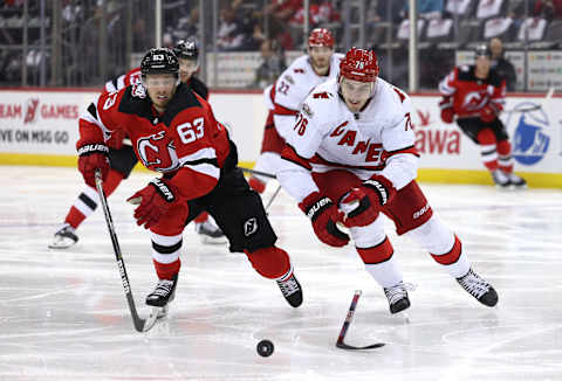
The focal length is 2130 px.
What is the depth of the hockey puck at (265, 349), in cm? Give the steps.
Edges: (255, 348), (274, 348)
Actual span: about 5.9 cm
Apparent span = 274 - 255 = 19 px
Depth = focal length * actual span / apparent span = 2130 * 5.9 / 19 = 661.4 cm
